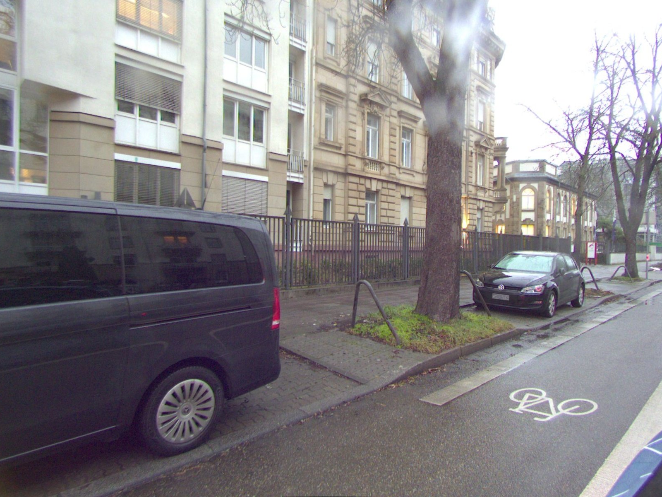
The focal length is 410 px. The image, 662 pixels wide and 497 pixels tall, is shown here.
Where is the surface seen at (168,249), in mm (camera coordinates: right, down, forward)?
(-1190, 3, 3008)

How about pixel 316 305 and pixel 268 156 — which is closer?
pixel 316 305

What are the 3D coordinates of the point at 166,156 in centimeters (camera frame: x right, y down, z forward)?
(-557, -300, 1385)

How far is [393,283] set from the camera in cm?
1311

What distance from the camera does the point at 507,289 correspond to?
929cm

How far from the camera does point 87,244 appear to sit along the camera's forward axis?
8.74ft

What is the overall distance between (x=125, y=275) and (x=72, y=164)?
11.4m

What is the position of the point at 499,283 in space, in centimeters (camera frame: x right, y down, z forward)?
(387, 78, 949)

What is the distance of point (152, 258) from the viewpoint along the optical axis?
9.57 ft

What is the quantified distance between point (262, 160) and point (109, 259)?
14.6 metres

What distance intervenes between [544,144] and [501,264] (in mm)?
5863

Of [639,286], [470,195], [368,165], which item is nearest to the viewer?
[639,286]

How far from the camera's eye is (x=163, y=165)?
13894mm

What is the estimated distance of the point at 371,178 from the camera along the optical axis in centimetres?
2124

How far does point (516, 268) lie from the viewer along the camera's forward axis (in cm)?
1022

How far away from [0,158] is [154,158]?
5271mm

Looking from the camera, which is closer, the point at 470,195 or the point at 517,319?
the point at 517,319

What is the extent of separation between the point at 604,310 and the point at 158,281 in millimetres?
11153

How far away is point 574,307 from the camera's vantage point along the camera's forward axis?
1060cm

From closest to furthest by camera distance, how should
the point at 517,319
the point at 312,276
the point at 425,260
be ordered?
the point at 425,260, the point at 517,319, the point at 312,276

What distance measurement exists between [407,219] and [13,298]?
12.4 meters

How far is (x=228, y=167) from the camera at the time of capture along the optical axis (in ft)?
50.9

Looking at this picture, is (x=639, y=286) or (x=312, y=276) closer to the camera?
(x=312, y=276)
